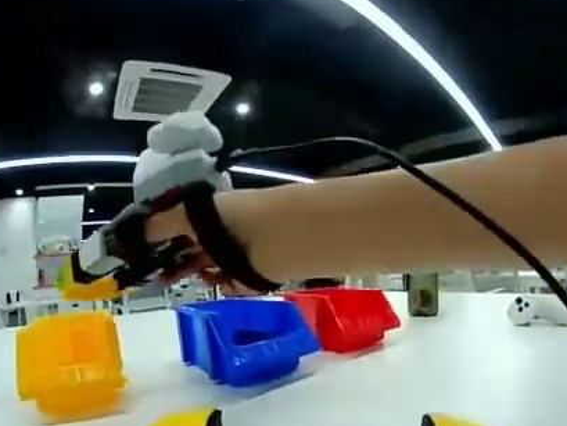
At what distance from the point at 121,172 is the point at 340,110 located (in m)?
3.481

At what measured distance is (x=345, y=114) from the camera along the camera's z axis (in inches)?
142.77

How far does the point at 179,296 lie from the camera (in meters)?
3.043

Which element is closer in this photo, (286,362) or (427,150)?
(286,362)

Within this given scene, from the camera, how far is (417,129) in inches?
152.90

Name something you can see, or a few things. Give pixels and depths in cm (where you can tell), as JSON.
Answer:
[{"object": "white desk", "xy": [319, 382], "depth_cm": 25.9}, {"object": "blue bin", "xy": [247, 337]}]

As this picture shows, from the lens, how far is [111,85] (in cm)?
227.6

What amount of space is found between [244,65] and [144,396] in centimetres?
284.6

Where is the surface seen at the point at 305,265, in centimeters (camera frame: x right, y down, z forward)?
(1.3, 3.1, 16.9)

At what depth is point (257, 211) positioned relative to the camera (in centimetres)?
17.6

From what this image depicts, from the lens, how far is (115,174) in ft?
14.104

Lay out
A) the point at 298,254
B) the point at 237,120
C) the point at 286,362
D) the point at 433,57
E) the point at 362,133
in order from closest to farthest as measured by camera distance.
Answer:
the point at 298,254, the point at 286,362, the point at 433,57, the point at 237,120, the point at 362,133

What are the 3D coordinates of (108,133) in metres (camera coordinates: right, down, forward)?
(-2.124, -1.090, 3.061)

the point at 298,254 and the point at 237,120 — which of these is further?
the point at 237,120

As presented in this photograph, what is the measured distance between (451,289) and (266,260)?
1.762 metres

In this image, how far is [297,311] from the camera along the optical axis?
33.0 centimetres

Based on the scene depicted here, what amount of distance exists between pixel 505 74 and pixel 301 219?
349.5 centimetres

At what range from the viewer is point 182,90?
2.368 metres
